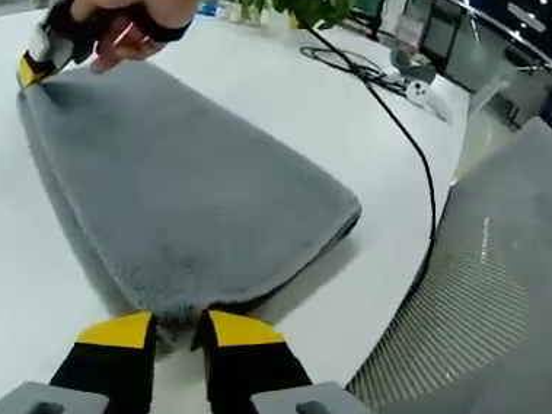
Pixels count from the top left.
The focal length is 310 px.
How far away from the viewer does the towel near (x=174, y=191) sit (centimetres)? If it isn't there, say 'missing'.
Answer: Its depth is about 19.2 cm.
